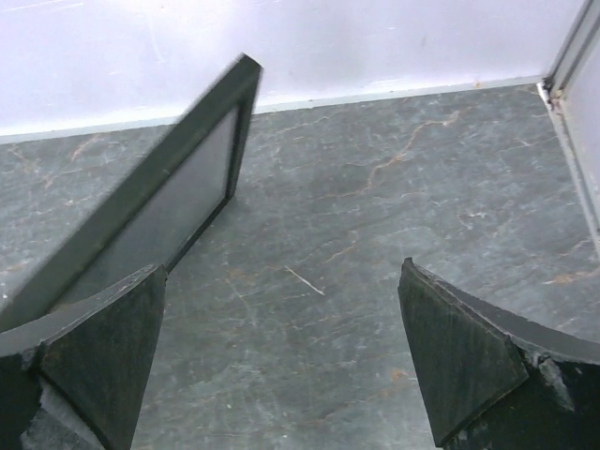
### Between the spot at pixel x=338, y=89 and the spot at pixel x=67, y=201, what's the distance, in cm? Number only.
51.4

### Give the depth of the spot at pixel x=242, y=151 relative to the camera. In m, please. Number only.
0.491

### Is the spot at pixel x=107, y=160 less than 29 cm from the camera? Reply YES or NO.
NO.

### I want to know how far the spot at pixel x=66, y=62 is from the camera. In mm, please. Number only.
656

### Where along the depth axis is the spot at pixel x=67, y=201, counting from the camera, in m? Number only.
0.703

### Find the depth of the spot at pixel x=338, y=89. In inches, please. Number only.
27.3

